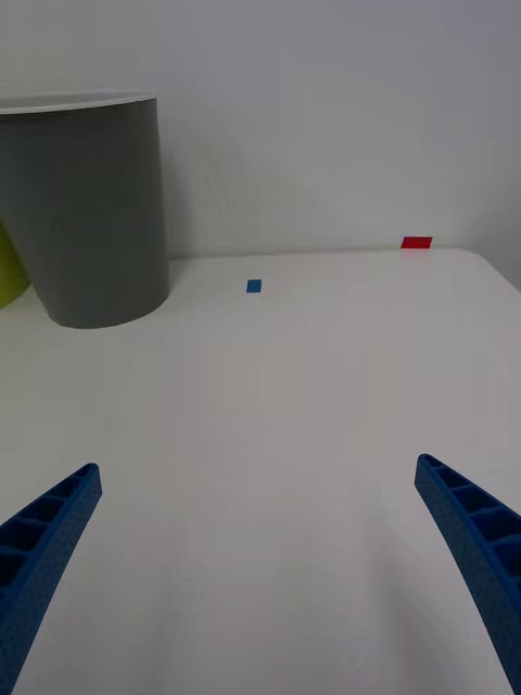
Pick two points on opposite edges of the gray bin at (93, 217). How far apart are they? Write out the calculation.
True size: about 29.4 cm
Edges: (73, 92), (90, 328)
Size in the image = sqrt((90 - 73)^2 + (328 - 92)^2) = 237 px
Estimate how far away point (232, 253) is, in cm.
65.1
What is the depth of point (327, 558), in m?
0.257
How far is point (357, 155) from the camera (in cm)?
56.9
